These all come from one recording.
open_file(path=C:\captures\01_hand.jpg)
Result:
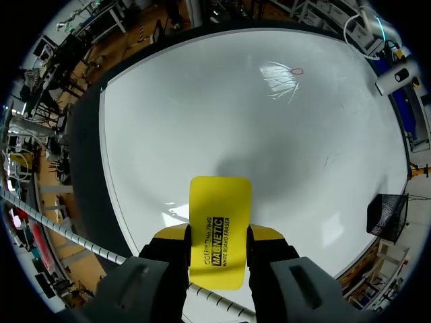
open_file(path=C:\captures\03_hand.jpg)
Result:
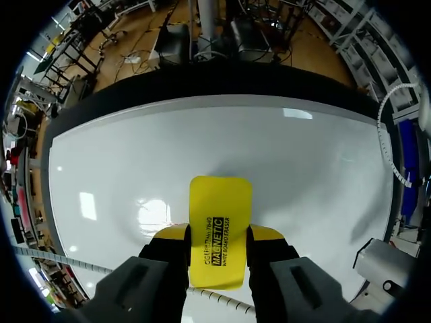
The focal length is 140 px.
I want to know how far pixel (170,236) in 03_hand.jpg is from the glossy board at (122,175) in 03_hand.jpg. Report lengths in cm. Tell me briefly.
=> About 12.2 cm, straight-line.
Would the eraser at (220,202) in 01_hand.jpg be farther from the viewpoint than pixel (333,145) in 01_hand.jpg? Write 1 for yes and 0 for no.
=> 0
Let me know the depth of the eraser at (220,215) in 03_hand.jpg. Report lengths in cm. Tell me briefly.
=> It's roughly 9.8 cm from the lens.
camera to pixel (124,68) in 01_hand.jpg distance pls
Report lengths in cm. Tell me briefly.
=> Its depth is about 20.9 cm.
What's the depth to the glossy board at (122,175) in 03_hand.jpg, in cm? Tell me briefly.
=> Maybe 15.2 cm.
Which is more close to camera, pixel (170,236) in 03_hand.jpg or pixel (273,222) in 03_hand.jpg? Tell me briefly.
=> Pixel (170,236) in 03_hand.jpg is in front.
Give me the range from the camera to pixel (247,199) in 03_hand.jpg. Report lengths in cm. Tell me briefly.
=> The depth is 10.0 cm.
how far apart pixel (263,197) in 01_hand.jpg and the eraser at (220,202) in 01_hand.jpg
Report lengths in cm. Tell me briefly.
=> About 9.4 cm apart.
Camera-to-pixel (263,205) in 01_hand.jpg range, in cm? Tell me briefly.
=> 17.3 cm, roughly.
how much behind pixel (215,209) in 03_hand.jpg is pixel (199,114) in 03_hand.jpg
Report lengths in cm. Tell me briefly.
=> It's 5.6 cm farther away.
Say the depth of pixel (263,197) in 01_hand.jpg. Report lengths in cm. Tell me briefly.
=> That's 17.4 cm.
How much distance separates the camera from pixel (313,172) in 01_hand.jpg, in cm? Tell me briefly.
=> Pixel (313,172) in 01_hand.jpg sits about 17.3 cm away.
